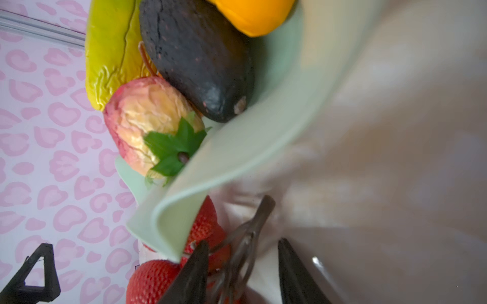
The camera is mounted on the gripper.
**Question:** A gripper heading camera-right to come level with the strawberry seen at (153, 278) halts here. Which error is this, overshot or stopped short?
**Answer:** Overshot

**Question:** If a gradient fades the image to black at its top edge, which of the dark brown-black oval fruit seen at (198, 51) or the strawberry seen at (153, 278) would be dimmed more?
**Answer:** The dark brown-black oval fruit

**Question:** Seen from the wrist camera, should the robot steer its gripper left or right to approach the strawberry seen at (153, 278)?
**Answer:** Left

